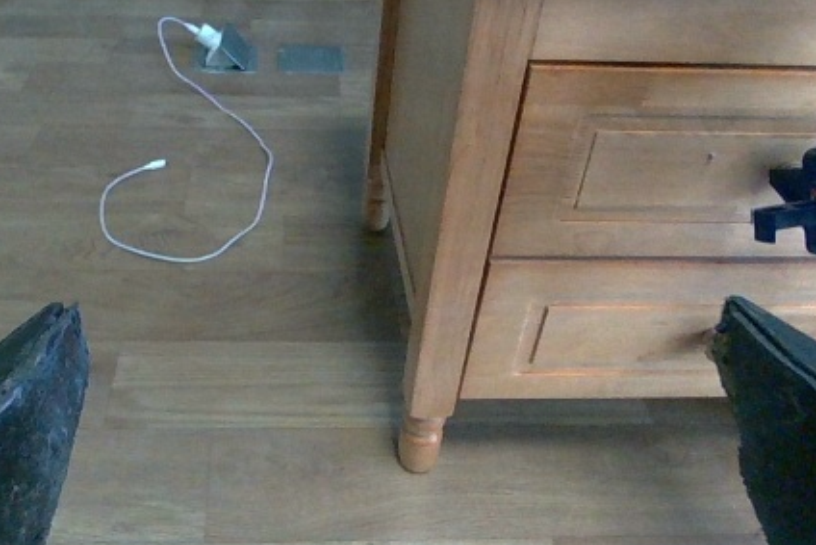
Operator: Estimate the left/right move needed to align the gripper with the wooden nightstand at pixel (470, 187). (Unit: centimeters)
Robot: right by 9.4
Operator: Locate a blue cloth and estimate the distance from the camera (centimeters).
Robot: no blue cloth in view
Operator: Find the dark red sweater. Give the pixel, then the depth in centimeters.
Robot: not in frame
